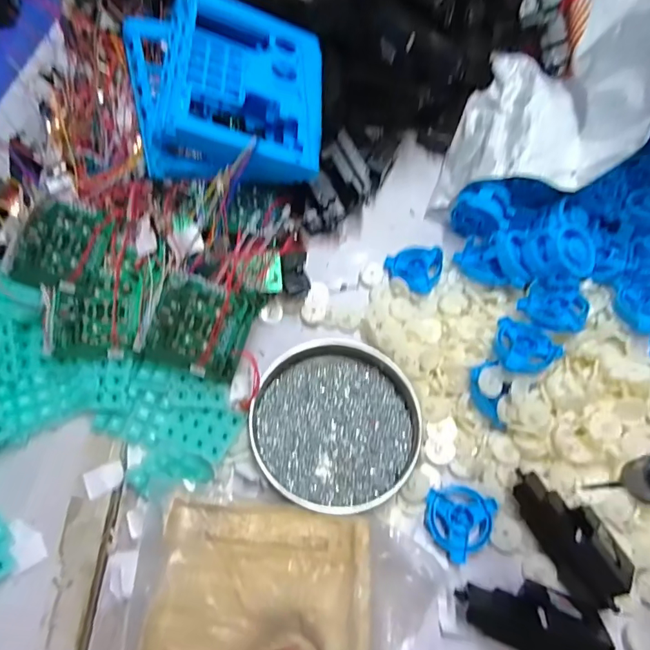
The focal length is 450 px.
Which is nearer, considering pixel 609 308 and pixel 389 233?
pixel 609 308

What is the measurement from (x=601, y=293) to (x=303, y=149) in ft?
0.948

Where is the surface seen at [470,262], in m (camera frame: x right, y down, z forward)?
(0.141, -0.061, 0.450)

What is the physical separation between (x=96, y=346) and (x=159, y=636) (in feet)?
0.703

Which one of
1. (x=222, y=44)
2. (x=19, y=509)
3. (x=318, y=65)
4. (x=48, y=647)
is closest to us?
(x=48, y=647)

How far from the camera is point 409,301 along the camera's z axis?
17.03 inches

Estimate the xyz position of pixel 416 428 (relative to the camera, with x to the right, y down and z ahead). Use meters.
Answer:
(0.074, 0.085, 0.372)

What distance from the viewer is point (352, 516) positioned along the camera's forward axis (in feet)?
1.100

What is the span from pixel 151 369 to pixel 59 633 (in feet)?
0.631

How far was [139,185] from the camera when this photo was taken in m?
0.379

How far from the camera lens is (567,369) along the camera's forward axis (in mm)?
388

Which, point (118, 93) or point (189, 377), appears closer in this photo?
point (189, 377)

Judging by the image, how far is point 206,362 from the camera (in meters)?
0.361

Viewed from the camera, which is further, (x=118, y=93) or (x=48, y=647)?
(x=118, y=93)

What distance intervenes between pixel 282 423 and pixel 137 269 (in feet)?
0.582

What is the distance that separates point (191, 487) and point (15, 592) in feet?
0.455

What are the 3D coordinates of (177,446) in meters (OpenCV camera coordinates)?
(-0.115, 0.095, 0.347)

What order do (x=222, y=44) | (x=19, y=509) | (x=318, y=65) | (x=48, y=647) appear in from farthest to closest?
1. (x=318, y=65)
2. (x=222, y=44)
3. (x=19, y=509)
4. (x=48, y=647)

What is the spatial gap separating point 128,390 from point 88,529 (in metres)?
0.107

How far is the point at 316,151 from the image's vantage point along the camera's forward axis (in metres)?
0.393

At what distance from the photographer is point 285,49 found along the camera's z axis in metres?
0.418

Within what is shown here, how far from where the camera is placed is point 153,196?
378 millimetres

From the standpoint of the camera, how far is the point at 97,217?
0.368 meters
